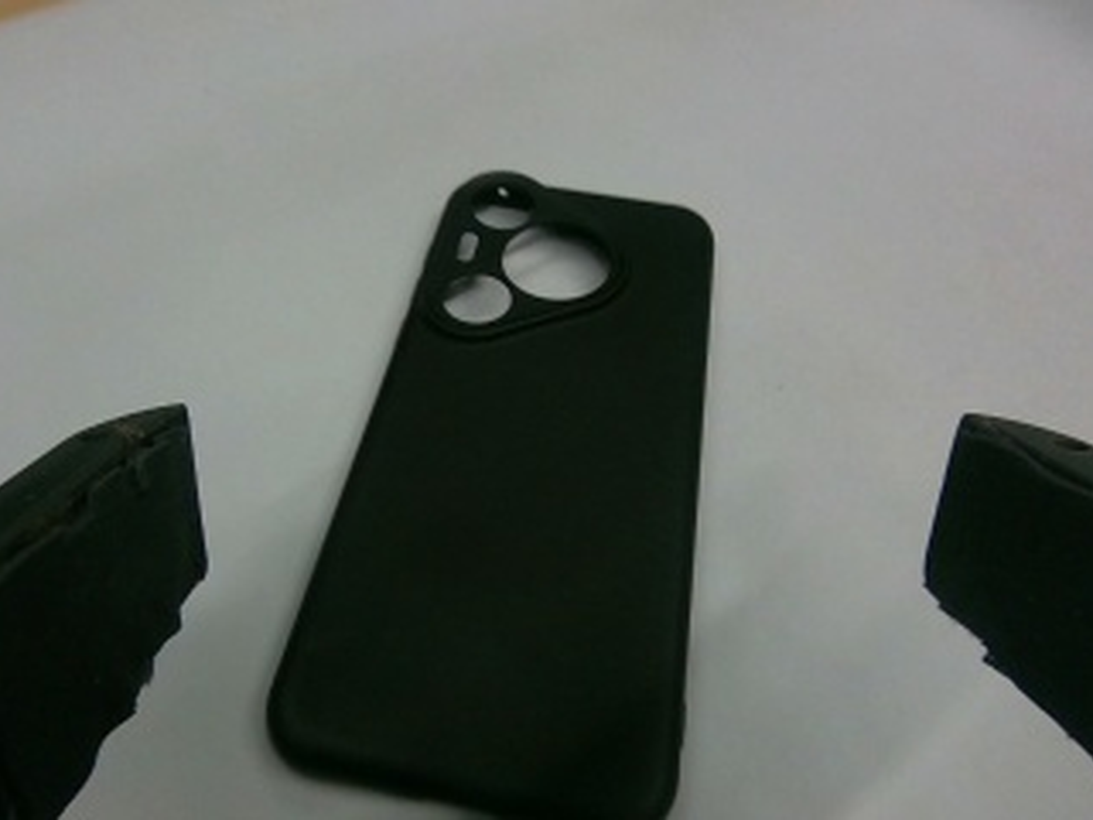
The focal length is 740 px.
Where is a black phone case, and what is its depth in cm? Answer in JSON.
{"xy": [483, 674], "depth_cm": 14.1}
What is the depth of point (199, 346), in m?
0.197
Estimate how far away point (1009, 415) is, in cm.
18.6
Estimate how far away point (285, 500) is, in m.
0.172
